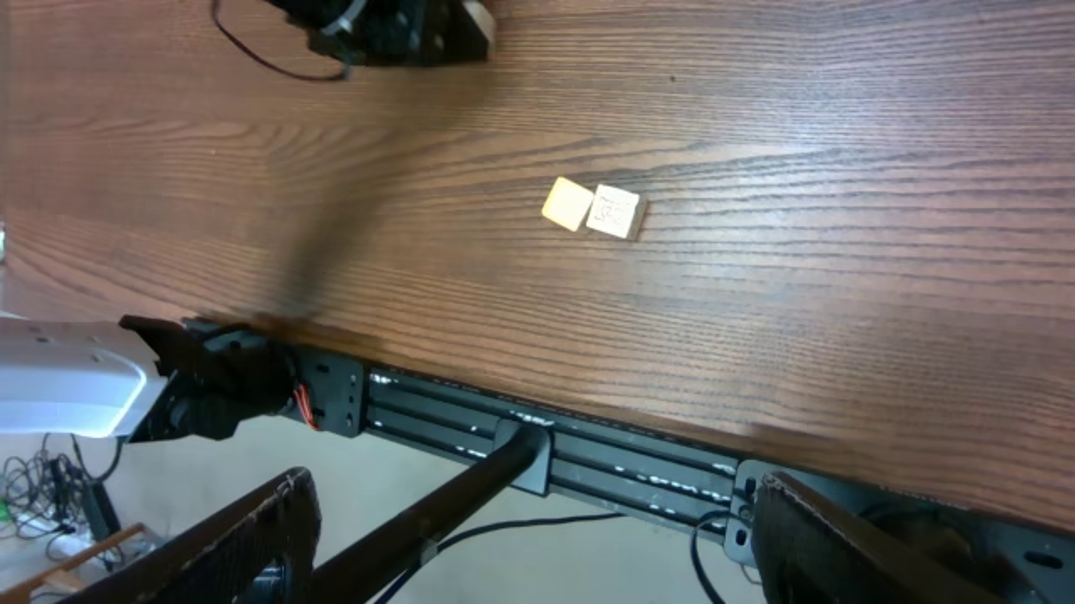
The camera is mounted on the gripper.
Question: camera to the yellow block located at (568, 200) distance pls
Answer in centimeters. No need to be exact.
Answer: 38 centimeters

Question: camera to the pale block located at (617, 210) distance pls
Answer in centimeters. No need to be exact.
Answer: 37 centimeters

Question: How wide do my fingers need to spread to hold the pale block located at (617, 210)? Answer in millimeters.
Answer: 33 millimeters

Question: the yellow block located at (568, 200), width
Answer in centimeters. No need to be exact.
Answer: 3 centimeters

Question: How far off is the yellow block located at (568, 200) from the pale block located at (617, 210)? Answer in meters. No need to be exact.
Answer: 0.04 meters

